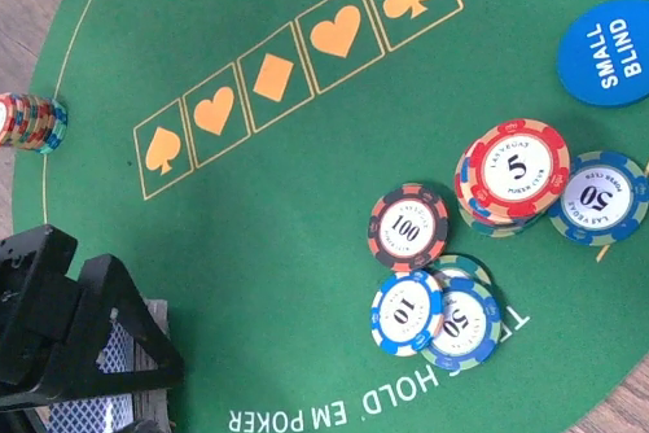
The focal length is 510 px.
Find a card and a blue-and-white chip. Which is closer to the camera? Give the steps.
Card: at (338, 30), depth: about 28.1 cm
Blue-and-white chip: at (407, 309), depth: about 22.7 cm
Compare the depths: 22.7 < 28.1
Closer to the camera: blue-and-white chip
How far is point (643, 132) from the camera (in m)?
0.207
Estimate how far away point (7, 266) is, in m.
0.208
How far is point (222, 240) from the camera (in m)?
0.290
